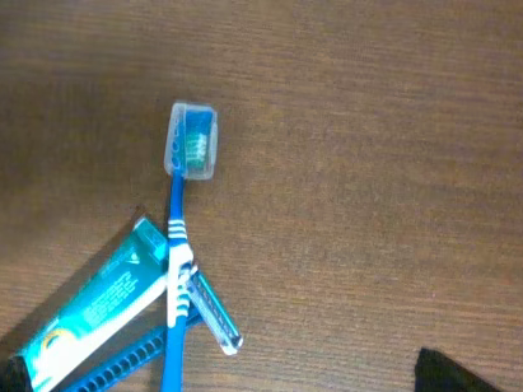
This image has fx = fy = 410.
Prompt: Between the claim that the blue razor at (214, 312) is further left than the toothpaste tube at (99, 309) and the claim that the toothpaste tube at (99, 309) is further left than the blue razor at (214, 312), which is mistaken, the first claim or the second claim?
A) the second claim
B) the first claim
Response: B

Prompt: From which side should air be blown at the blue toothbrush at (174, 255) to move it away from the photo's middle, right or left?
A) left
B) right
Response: B

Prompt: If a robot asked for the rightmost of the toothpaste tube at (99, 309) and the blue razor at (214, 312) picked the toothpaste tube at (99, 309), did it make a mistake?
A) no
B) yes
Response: B

